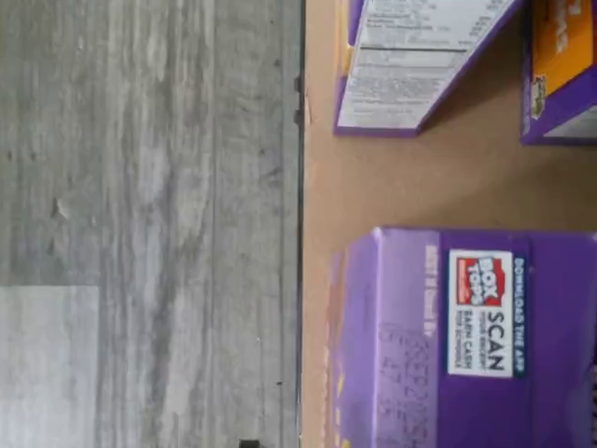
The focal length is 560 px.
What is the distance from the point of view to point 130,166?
0.387 m

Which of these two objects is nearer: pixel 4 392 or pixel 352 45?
pixel 352 45

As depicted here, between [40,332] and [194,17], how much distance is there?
0.239 metres

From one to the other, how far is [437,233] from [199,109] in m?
0.306

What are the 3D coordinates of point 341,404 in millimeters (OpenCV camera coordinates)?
(10, 48, 158)

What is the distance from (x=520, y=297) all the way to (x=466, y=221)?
21.0cm

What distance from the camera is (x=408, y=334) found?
113 millimetres

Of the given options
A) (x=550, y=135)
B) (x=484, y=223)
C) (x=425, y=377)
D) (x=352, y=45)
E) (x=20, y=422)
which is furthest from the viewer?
(x=20, y=422)

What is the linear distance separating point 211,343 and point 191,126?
14.9cm

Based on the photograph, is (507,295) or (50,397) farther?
(50,397)

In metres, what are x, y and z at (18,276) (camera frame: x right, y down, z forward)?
(-0.194, 0.029, 0.382)

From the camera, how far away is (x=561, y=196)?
1.041 feet

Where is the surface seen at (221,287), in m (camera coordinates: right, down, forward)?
(-0.058, 0.036, 0.382)

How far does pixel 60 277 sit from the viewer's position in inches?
15.03

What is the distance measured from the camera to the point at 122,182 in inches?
15.22

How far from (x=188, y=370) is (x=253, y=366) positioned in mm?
43

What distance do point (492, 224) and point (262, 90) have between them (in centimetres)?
18.1

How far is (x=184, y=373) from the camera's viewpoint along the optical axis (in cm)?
37.8

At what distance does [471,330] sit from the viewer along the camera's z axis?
0.369ft

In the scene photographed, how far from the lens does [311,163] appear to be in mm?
320

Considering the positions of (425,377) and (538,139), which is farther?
(538,139)

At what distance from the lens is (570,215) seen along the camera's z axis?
0.317 meters

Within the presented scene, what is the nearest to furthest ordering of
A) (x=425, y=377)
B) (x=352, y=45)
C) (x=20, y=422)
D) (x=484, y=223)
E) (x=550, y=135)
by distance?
(x=425, y=377) < (x=352, y=45) < (x=550, y=135) < (x=484, y=223) < (x=20, y=422)
